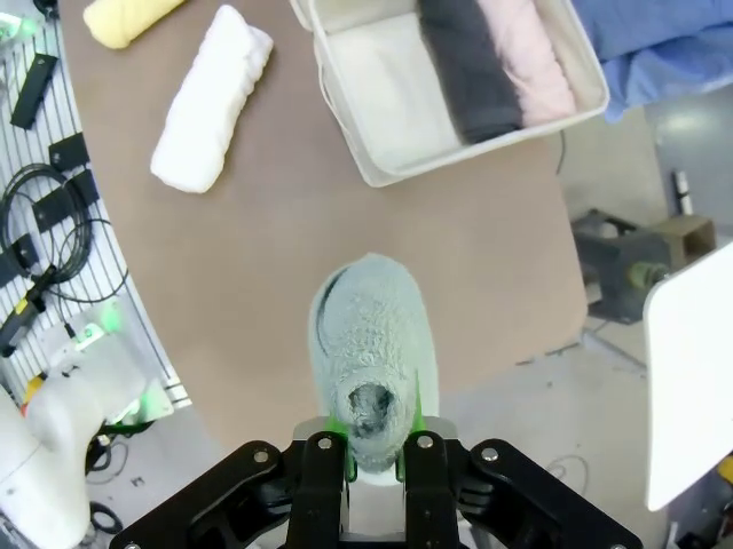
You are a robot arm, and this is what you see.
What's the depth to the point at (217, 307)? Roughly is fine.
21 inches.

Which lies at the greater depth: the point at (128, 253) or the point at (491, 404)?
The point at (491, 404), it's more distant.

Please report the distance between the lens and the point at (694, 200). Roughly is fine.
Estimated at 62 inches.

